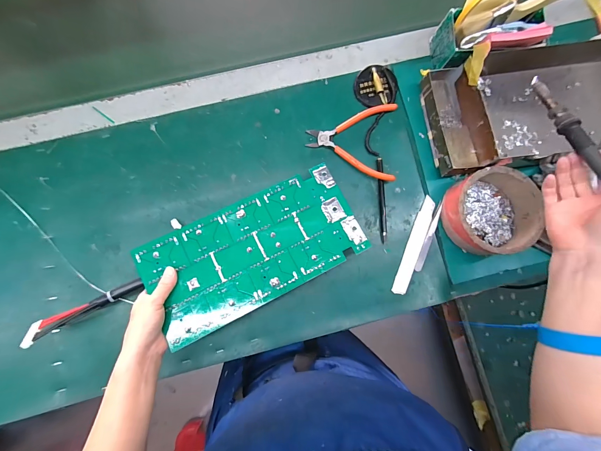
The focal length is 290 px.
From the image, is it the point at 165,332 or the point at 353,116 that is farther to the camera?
the point at 353,116

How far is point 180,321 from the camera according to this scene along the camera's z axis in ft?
1.183

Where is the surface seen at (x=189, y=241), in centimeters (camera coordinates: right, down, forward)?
(-14.7, 2.2, 38.4)

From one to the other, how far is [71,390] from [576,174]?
0.726 m

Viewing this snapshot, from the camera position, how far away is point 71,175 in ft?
1.468

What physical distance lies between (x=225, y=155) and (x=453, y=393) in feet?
3.769

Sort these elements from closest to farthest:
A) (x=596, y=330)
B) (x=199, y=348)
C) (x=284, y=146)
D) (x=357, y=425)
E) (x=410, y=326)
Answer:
1. (x=357, y=425)
2. (x=596, y=330)
3. (x=199, y=348)
4. (x=284, y=146)
5. (x=410, y=326)

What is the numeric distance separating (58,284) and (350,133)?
491 millimetres

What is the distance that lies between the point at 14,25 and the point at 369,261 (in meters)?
0.680

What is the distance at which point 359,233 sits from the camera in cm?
40.0

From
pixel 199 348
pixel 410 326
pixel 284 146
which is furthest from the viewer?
pixel 410 326

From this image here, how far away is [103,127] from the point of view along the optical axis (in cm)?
45.8

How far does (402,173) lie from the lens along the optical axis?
46.1 centimetres

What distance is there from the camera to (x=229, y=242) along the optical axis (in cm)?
38.8

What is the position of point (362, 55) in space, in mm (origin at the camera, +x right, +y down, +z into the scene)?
(103, -280, 477)

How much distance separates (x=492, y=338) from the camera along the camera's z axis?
37.91 inches

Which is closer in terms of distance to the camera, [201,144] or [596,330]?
[596,330]

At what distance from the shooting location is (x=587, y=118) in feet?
1.513

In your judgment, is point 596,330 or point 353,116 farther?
point 353,116

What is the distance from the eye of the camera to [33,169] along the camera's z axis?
1.457 feet

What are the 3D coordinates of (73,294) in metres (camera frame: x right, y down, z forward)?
(-0.329, 0.100, 0.419)

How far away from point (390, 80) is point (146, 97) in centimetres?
39.4

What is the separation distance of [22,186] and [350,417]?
0.548 meters
